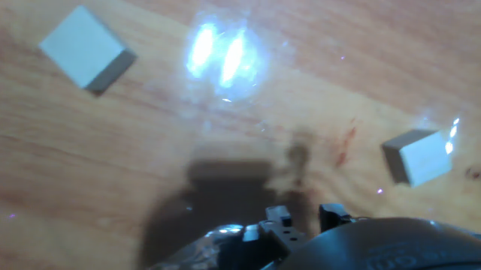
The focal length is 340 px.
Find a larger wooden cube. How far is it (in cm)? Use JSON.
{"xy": [82, 55], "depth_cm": 33.9}
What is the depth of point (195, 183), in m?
0.420
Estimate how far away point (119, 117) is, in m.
0.406
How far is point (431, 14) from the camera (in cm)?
42.5
